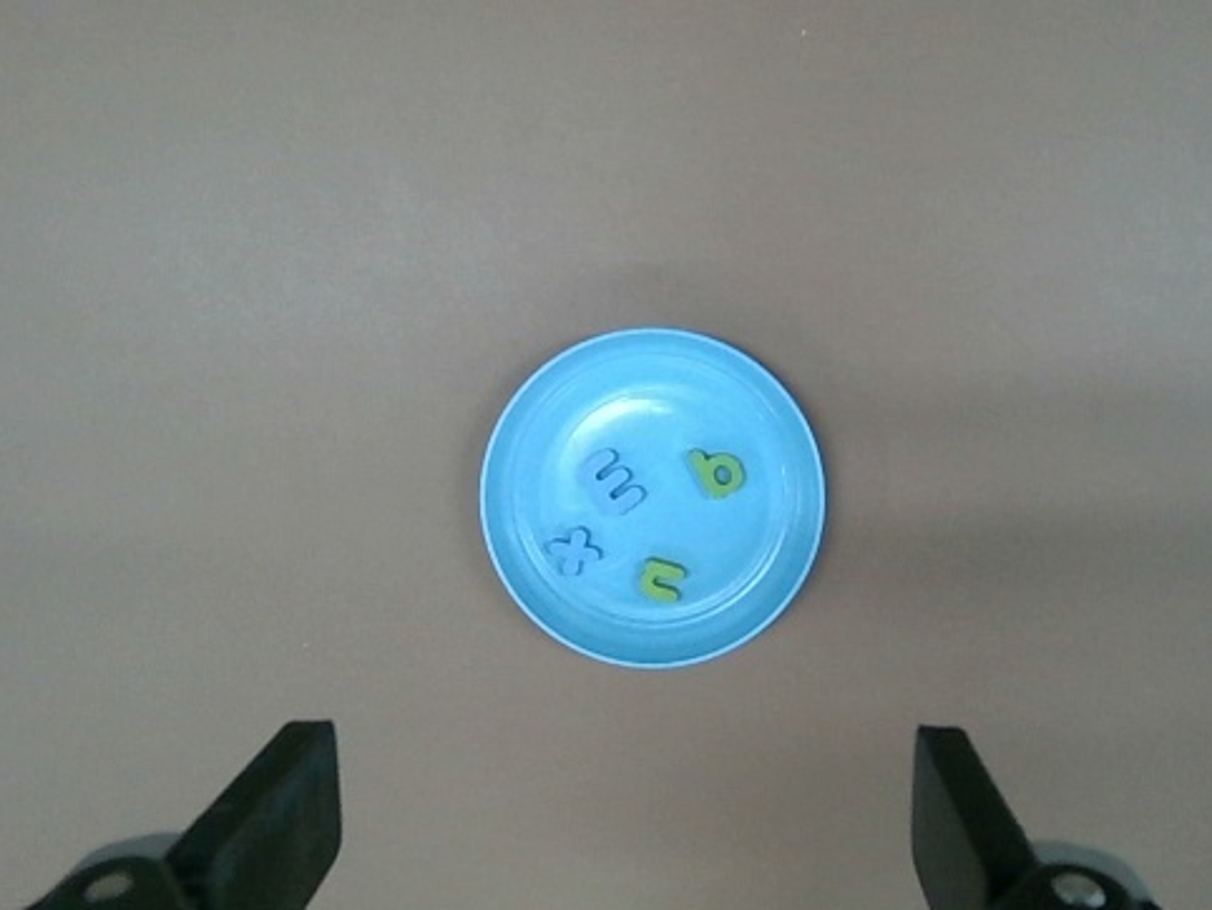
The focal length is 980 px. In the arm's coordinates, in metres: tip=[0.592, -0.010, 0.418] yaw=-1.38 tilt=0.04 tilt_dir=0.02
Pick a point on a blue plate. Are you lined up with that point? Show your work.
Blue plate: at (655, 476)
Going straight down, the gripper lands at: (667, 480)
Offset right in the picture: about -0.007 m
Offset up in the picture: about 0.002 m
Picture right, in the arm's axes = (cos(yaw), sin(yaw)) = (cos(-1.38), sin(-1.38)) = (0.190, -0.982)
Picture up, in the arm's axes = (-sin(yaw), cos(yaw)) = (0.982, 0.190)
Move = offset right * picture right + offset up * picture up = -0.007 * (0.190, -0.982) + 0.002 * (0.982, 0.190) = (0.001, 0.007) m
New position = tip + move = (0.592, -0.010) + (0.001, 0.007) = (0.593, -0.003) m
Distance to move = sqrt(0.001^2 + 0.007^2) = 0.007 m
Lined up (within 0.02 m)? 0.007 < 0.02, so yes
